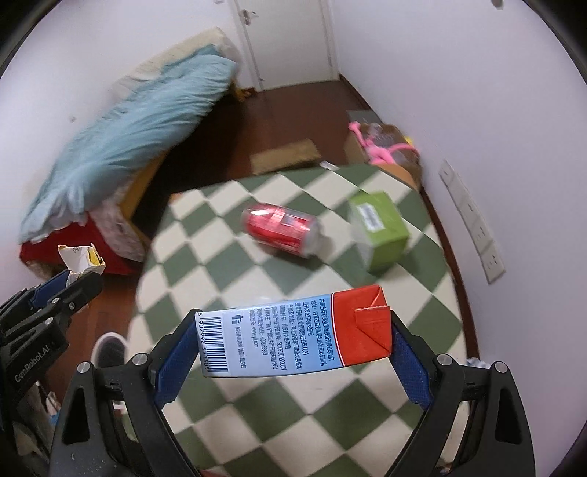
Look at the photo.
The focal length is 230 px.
Question: Tell me the distance from the viewpoint to the green-and-white checkered cloth. Use centimetres.
Answer: The camera is 21.4 centimetres from the green-and-white checkered cloth.

Question: Planning a pinch grasp on the red soda can: how wide is it? Use centimetres.
Answer: 5.9 centimetres or so.

Question: Camera distance of the red soda can? Use centimetres.
Answer: 30.9 centimetres.

Question: Estimate the physical length of the red soda can from the picture. Use centimetres.
Answer: It measures roughly 12.4 centimetres.

